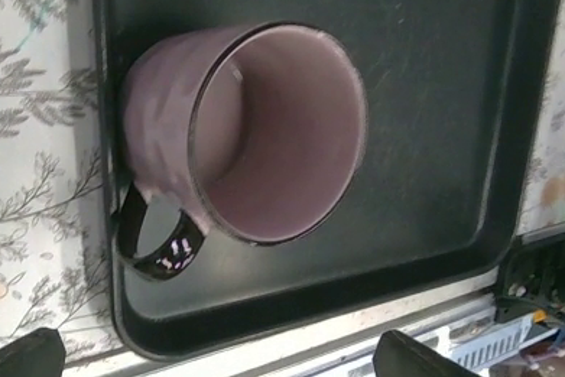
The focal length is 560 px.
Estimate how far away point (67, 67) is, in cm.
25.5
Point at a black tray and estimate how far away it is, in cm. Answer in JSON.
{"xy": [440, 5], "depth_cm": 36.4}
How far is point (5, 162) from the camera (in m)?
0.253
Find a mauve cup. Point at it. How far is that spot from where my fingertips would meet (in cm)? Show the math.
Where the fingertips would meet: at (216, 336), depth ~ 14.9 cm
Mauve cup: at (244, 117), depth ~ 30.4 cm
Ahead = object depth - fingertip depth = 30.4 - 14.9 = 15.5 cm
Right of the fingertips ~ 1.2 cm
Down from the fingertips ~ -9.9 cm
Straight-line distance = sqrt(ahead**2 + right**2 + down**2) = sqrt(15.5**2 + 1.2**2 + (-9.9)**2) = 18.4 cm
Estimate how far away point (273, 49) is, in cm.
24.0
